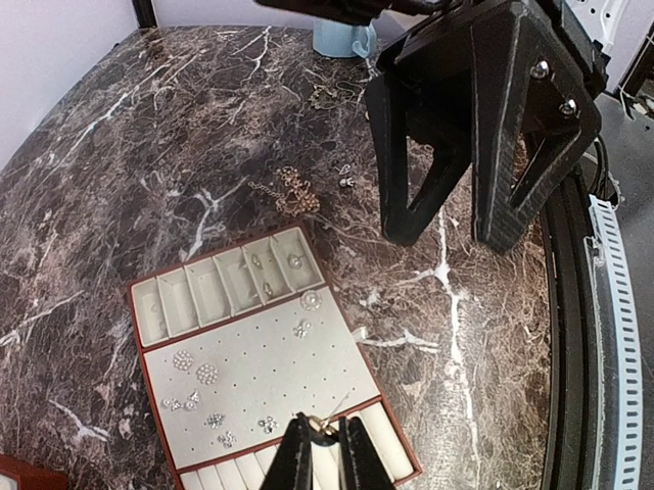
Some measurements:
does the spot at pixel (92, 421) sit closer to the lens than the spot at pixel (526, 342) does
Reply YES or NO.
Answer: YES.
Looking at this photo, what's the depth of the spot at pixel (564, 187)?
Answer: Close to 34.7 cm.
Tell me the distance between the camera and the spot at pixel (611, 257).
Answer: That's 29.7 cm.
